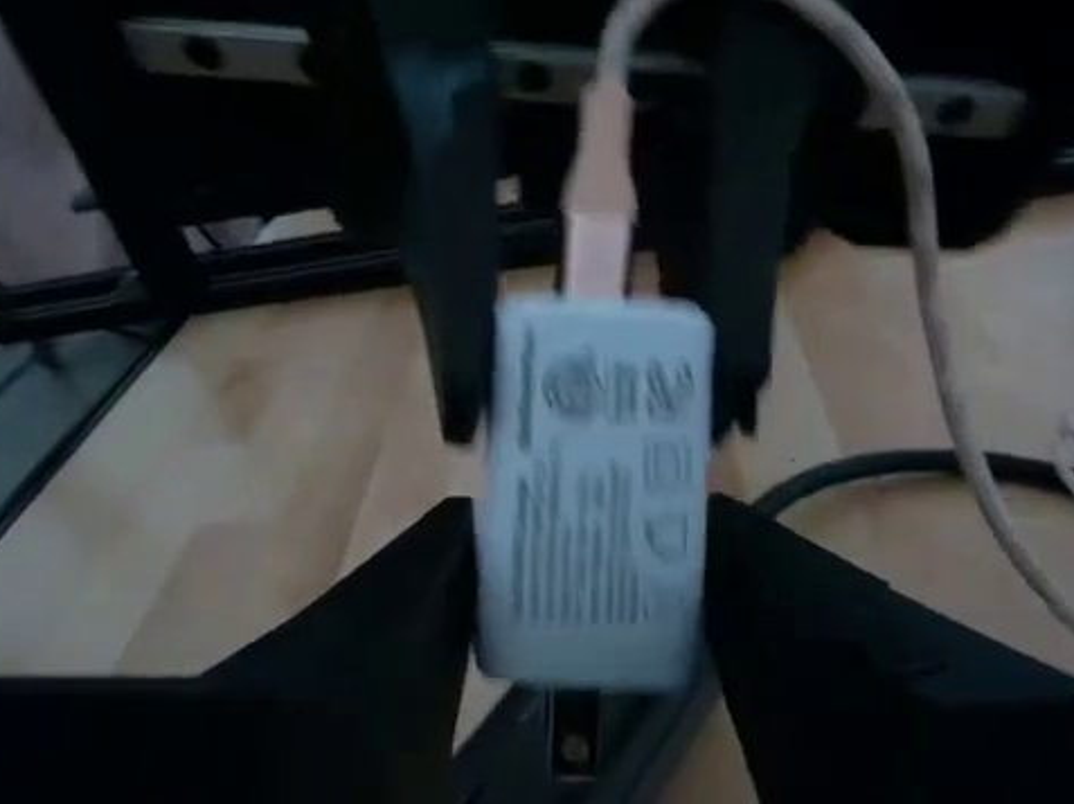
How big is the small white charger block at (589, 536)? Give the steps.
Physical span ≈ 4.6 cm
Edges: (583, 688), (600, 301)
Span in the image = √((600 − 583)² + (688 − 301)²) = 387 px
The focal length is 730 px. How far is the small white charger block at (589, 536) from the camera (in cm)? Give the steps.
Depth = focal length × physical span / span in the image = 730 × 4.6 / 387 = 8.7 cm
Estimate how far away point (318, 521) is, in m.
0.333
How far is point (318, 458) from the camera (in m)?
0.370
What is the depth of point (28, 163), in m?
1.944
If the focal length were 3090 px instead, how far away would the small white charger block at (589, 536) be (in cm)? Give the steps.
Depth = focal length × physical span / span in the image = 3090 × 4.6 / 387 = 36.7 cm
